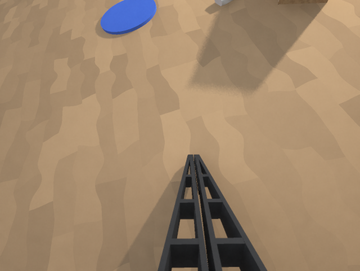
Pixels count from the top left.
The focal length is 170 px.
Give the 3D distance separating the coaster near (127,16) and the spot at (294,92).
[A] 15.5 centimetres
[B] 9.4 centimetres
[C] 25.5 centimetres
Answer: C
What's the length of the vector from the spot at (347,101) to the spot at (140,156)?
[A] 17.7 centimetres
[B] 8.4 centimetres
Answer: A
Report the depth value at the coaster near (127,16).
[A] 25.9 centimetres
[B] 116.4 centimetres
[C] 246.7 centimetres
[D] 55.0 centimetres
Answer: A
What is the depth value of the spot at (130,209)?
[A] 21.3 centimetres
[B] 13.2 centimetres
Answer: B
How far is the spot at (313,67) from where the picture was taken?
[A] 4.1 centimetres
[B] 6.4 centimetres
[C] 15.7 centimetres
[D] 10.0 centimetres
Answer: C
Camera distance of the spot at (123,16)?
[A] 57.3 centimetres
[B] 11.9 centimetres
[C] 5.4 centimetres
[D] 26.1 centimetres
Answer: D
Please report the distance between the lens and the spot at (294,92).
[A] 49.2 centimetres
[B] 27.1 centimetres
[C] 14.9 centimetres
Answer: C
